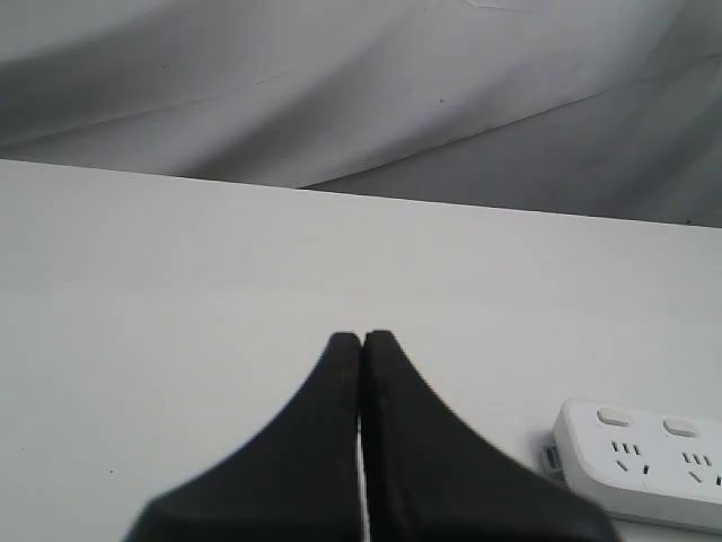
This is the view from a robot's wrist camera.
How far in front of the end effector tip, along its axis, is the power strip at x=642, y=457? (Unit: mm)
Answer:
approximately 161 millimeters
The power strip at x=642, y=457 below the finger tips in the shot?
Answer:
yes
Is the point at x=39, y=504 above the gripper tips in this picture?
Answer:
no
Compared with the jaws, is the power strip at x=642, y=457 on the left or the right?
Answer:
right
